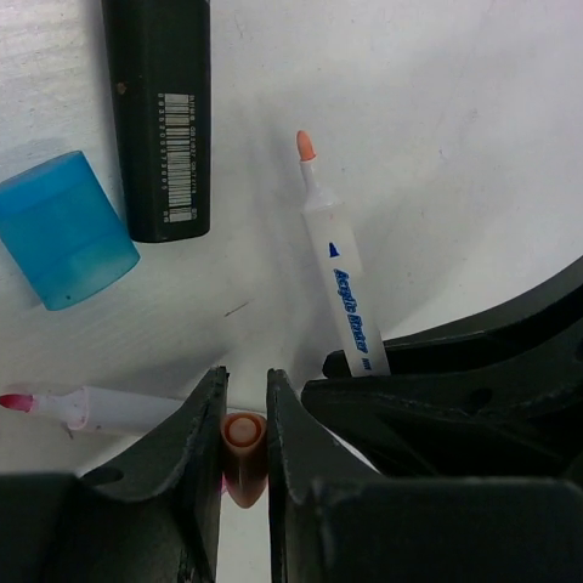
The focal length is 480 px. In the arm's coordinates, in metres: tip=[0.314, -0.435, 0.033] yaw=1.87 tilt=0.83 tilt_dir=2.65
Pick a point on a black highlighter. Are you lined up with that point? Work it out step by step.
Black highlighter: at (158, 49)
Where the gripper would land if it went straight down: (221, 352)
Gap right in the image: about -0.025 m
Gap up in the image: about 0.089 m
Image right, in the arm's axes = (cos(yaw), sin(yaw)) = (cos(1.87), sin(1.87)) = (-0.295, 0.956)
Image up, in the arm's axes = (-sin(yaw), cos(yaw)) = (-0.956, -0.295)
Move = gap right * image right + gap up * image up = -0.025 * (-0.295, 0.956) + 0.089 * (-0.956, -0.295) = (-0.078, -0.050) m
Target = tip + move = (0.314, -0.435) + (-0.078, -0.050) = (0.236, -0.485) m
Distance to move = sqrt((-0.078)^2 + (-0.050)^2) = 0.093 m
Lined up (within 0.02 m)? 0.093 >= 0.02, so no
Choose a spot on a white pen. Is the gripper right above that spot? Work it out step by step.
White pen: at (328, 224)
Where the gripper would land if it went straight down: (221, 352)
Gap right in the image: about 0.014 m
Gap up in the image: about 0.047 m
Image right, in the arm's axes = (cos(yaw), sin(yaw)) = (cos(1.87), sin(1.87)) = (-0.295, 0.956)
Image up, in the arm's axes = (-sin(yaw), cos(yaw)) = (-0.956, -0.295)
Move = gap right * image right + gap up * image up = 0.014 * (-0.295, 0.956) + 0.047 * (-0.956, -0.295) = (-0.049, 0.000) m
Target = tip + move = (0.314, -0.435) + (-0.049, 0.000) = (0.265, -0.435) m
Distance to move = sqrt((-0.049)^2 + 0.000^2) = 0.049 m
Lined up (within 0.02 m)? 0.049 >= 0.02, so no
